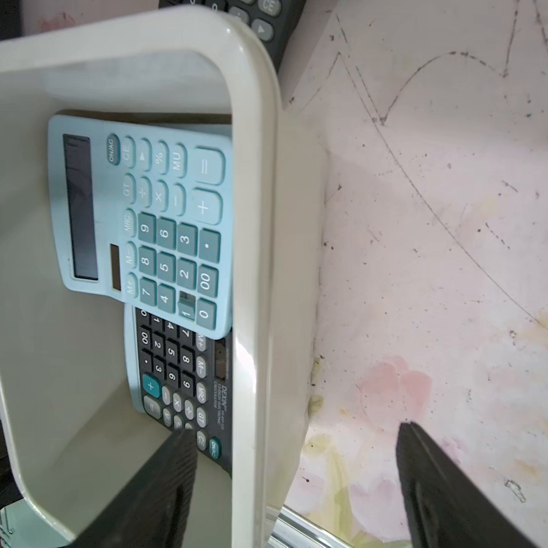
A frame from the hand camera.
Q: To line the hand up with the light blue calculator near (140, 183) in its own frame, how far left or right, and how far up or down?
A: 10.0cm to the left, then 4.5cm up.
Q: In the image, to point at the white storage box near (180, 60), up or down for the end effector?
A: Up.
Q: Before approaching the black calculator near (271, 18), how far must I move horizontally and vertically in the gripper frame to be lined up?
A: 1.7cm to the left, then 13.6cm up.
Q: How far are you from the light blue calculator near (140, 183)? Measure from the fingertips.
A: 17.4cm.
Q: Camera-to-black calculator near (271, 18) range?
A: 20.8cm.
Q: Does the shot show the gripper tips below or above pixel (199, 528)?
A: Above.
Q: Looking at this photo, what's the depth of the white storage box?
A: 11.1cm.
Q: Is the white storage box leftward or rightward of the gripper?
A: Left.
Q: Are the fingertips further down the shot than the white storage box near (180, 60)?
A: Yes.
